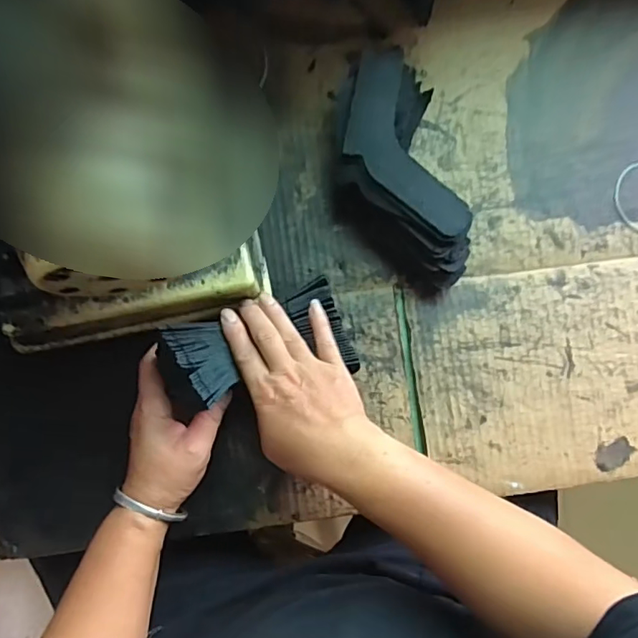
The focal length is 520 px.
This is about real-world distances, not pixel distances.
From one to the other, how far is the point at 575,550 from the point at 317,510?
0.210m

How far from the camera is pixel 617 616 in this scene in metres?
0.266

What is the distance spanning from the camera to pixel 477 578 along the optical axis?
308 millimetres

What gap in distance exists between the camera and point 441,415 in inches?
17.80

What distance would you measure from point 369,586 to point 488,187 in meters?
0.361

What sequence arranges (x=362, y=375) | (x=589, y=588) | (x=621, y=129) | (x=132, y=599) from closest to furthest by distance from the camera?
(x=589, y=588) < (x=132, y=599) < (x=362, y=375) < (x=621, y=129)

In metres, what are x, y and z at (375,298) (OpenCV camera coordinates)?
(0.051, -0.013, 0.476)

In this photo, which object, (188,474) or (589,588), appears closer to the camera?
(589,588)

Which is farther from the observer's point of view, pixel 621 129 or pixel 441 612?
pixel 621 129

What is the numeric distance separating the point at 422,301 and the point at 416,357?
50 millimetres

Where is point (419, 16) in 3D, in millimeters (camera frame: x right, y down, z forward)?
(87, -253, 513)

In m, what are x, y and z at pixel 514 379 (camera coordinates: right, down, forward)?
(0.174, 0.058, 0.462)

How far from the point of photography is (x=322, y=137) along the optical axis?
1.634 ft

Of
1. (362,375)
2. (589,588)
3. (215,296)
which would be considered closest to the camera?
(589,588)

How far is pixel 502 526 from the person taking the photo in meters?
0.316

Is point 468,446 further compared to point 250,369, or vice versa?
point 468,446

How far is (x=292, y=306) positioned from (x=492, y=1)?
1.091 ft

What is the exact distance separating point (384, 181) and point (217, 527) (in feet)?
1.056

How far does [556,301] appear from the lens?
480 mm

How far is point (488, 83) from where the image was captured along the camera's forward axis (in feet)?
1.683

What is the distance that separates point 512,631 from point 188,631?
26.2 centimetres

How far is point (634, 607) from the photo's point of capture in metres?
0.266

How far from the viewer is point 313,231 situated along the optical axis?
0.486 meters
